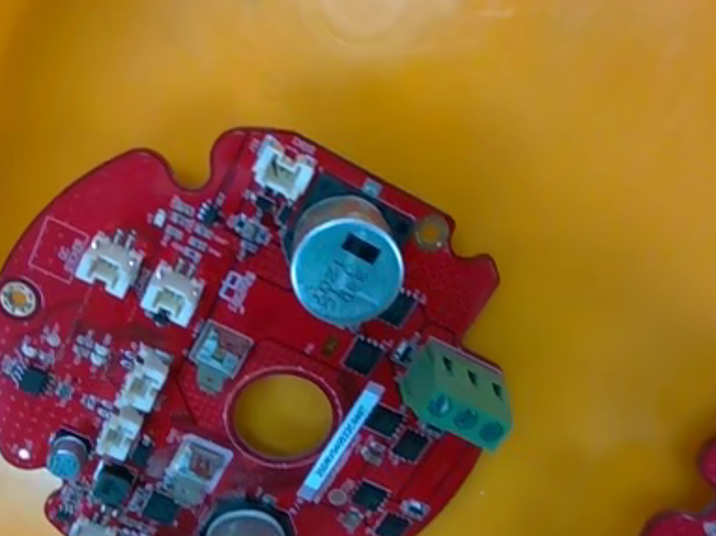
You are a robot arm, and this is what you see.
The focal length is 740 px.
Query: Judging from the image, how far is the tall metal cans at (337,262) from the round red circuit board at (247,372)? Answer in a sentence.
Result: distance from the tall metal cans to the round red circuit board is roughly 3.4 cm
Query: Please work out how wide the green block is. Tell me briefly.
Result: The width of the green block is 1.9 cm.
Query: What distance is the green block from the camera at? Answer in a sentence.
Result: The distance from the camera to the green block comes out to 11.7 cm.
Query: How far off is the round red circuit board from whoever took this picture? Answer in a sentence.
Result: Along the camera's viewing axis, the round red circuit board is 13.0 cm out.
Query: Give the depth of the tall metal cans relative to the camera. Answer in a sentence.
Result: The tall metal cans are at a depth of 10.4 cm.
